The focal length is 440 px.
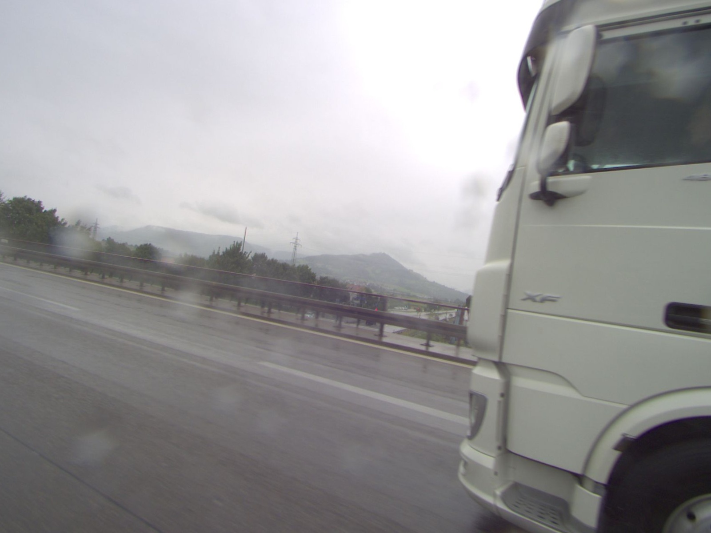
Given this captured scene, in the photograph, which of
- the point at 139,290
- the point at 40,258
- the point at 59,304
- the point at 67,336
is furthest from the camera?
the point at 40,258

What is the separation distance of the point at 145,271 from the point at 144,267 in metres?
2.17

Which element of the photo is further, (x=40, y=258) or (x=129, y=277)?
(x=40, y=258)

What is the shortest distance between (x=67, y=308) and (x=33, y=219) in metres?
50.7

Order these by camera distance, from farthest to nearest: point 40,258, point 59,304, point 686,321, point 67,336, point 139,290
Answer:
point 40,258, point 139,290, point 59,304, point 67,336, point 686,321

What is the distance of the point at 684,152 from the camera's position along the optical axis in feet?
6.23

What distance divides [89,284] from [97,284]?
0.26 m

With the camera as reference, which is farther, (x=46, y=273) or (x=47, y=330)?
(x=46, y=273)

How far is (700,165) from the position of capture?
6.74ft

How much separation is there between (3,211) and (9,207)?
0.86 metres

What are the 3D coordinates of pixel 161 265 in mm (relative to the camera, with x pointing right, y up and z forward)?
(-7997, 9, 17977)

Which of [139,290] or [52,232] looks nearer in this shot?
[139,290]

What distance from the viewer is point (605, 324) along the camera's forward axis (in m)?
2.24

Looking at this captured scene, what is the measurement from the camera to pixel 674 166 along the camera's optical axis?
200 cm

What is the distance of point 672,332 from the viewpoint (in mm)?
2101

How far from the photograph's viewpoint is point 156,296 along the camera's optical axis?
15.2 metres

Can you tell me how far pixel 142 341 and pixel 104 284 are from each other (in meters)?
11.2

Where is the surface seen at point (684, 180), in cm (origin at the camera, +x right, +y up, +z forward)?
(157, 39, 213)

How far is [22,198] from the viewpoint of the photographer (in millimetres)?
58617

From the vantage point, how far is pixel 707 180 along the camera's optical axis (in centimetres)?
208

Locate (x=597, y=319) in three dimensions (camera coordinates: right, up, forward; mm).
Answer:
(1230, -261, 2247)

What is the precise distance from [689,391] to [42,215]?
61632 mm

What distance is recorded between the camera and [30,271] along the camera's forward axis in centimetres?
1884
